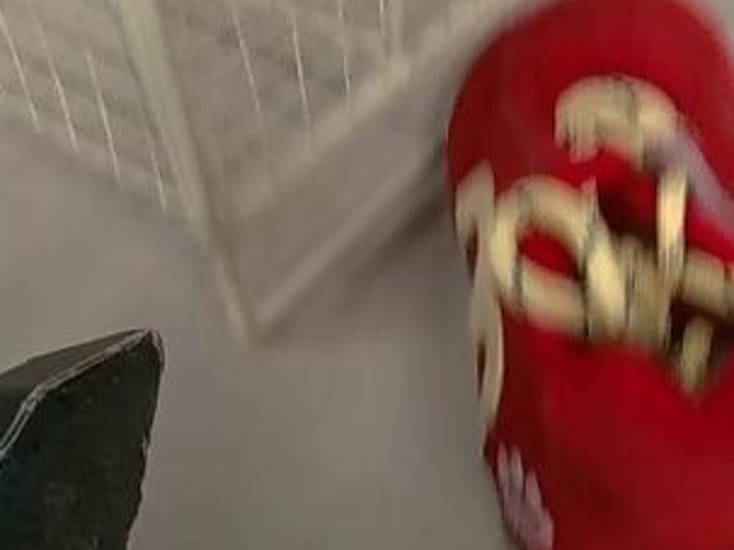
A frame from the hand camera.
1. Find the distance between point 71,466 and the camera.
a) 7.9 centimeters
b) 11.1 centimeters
a
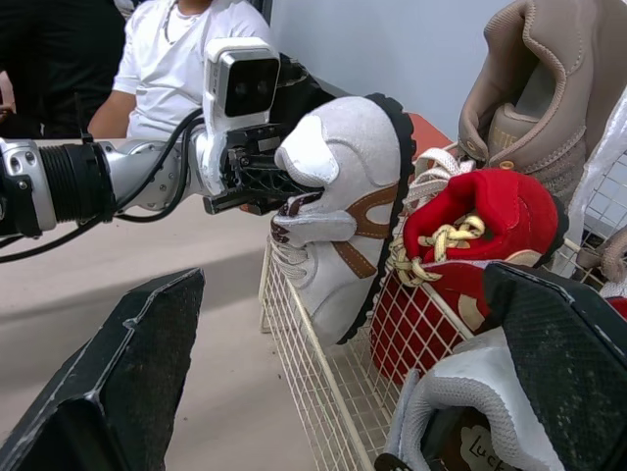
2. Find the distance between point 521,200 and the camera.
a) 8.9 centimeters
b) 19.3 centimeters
b
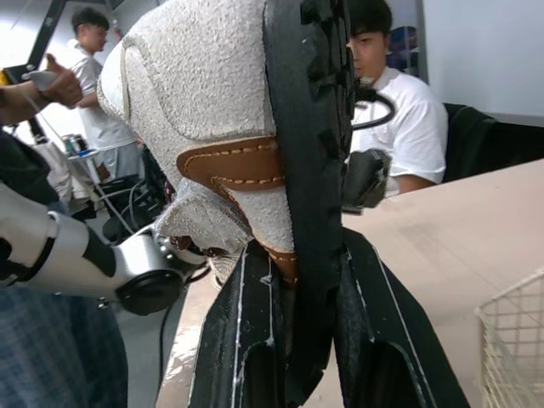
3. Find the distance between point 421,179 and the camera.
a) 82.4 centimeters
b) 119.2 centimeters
a
